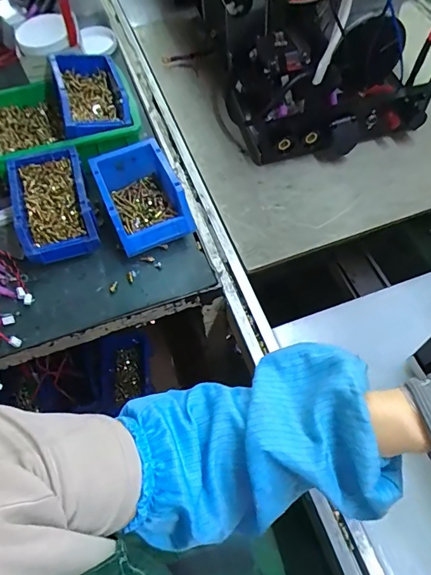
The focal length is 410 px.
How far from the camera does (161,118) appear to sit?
797mm

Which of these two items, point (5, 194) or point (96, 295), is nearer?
point (96, 295)

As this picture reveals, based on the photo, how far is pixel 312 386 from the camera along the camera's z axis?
309 mm

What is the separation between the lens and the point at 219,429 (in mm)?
309

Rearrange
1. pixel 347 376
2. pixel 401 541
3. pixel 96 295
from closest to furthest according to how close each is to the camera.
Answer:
pixel 347 376 < pixel 401 541 < pixel 96 295

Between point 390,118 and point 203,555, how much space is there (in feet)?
2.316

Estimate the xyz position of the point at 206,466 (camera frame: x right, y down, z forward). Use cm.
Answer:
(-0.7, 13.3, 30.4)

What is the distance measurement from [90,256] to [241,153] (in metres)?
0.336

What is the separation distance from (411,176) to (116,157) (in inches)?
18.73

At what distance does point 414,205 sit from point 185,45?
76.5 cm

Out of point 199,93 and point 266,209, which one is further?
point 199,93

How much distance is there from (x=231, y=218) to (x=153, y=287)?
0.181 metres

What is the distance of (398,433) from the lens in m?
0.277

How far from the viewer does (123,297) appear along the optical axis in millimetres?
576

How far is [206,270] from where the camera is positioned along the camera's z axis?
0.582 m

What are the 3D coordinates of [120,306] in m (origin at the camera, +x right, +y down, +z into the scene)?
(-0.131, 0.026, 0.564)

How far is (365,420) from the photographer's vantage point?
0.264 meters

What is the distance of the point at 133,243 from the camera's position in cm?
57.6

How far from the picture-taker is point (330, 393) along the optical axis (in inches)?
11.15

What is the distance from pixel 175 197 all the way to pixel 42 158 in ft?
0.690

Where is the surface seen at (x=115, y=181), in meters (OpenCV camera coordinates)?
(-0.162, -0.171, 0.661)

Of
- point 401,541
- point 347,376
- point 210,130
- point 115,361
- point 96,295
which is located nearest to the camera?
point 347,376

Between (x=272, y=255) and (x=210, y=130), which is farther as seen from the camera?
(x=210, y=130)
